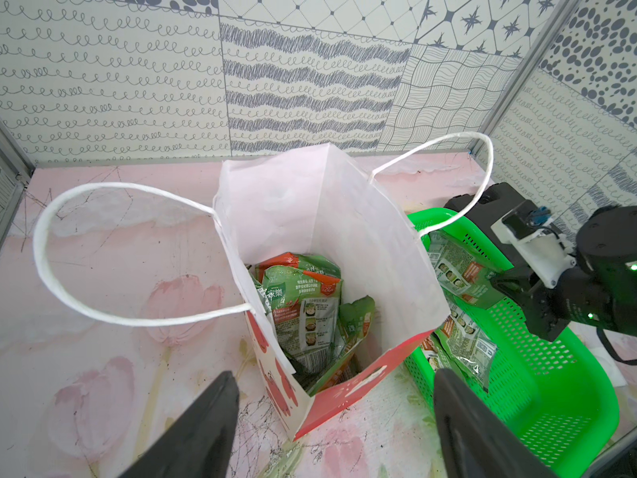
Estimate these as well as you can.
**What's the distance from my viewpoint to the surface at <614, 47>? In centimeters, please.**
approximately 54.9 cm

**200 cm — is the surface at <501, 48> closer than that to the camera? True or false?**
true

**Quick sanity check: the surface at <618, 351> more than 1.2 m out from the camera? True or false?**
false

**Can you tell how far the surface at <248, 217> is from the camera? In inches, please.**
approximately 12.6 in

